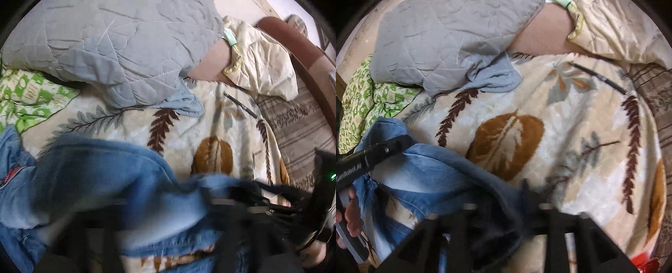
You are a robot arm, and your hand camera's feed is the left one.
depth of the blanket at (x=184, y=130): 240 millimeters
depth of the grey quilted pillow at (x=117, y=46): 128 millimeters
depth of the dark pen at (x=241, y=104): 360 millimeters
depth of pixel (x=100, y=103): 211 millimeters
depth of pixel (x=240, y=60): 314 millimeters
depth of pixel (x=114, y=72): 150 millimeters
